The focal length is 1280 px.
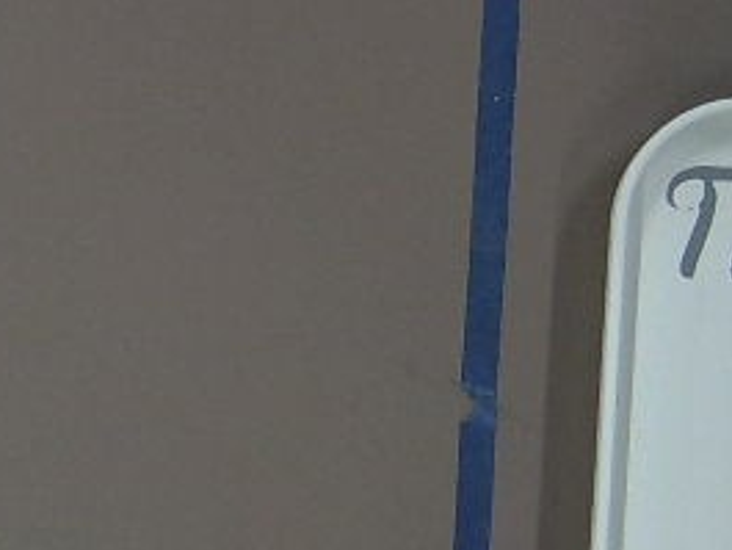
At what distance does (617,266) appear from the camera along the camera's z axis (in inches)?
13.98

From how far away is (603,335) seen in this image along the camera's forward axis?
0.363 meters

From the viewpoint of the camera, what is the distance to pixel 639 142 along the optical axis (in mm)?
365

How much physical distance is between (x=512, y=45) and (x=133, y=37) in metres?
0.104

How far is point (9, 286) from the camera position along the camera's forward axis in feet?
1.134

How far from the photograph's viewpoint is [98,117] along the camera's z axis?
34.7 cm

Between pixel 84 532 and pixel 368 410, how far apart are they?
86 mm

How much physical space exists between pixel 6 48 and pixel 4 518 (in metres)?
0.130

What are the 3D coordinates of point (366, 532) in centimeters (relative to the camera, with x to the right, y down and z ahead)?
(0.0, 7.1, 35.9)

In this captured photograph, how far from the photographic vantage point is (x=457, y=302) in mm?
360

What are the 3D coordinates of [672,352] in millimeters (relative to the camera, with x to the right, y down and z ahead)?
(82, 21, 365)

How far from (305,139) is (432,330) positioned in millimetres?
63

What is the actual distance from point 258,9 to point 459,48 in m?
0.056

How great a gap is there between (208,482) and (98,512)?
0.032m

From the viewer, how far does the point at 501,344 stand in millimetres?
362

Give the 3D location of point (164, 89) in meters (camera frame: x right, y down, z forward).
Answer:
(-0.055, -0.051, 0.349)

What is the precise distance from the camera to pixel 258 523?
355 mm

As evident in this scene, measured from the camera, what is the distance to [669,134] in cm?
35.4
